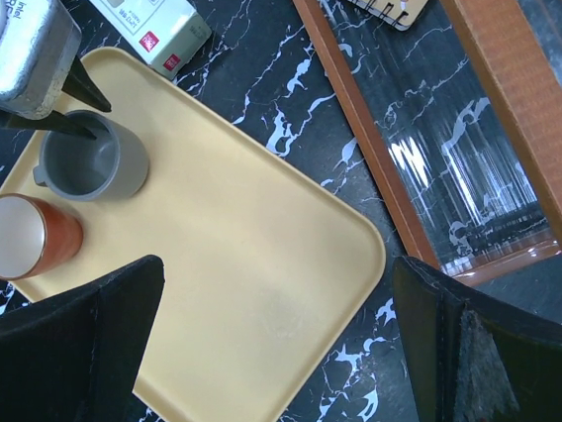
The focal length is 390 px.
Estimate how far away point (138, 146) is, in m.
0.304
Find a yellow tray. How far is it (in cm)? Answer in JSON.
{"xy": [273, 263], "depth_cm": 30.3}
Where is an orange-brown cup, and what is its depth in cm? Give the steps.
Position in the image: (30, 237)
Opposite edges: (31, 197), (31, 275)
Size in the image = 275 - 197 = 78 px
True size ≈ 5.7 cm
Depth = focal length * true size / size in the image = 390 * 5.7 / 78 = 28.5 cm
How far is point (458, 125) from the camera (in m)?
0.284
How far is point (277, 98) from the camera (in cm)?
31.0
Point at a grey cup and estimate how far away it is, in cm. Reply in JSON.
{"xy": [82, 169], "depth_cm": 31.1}
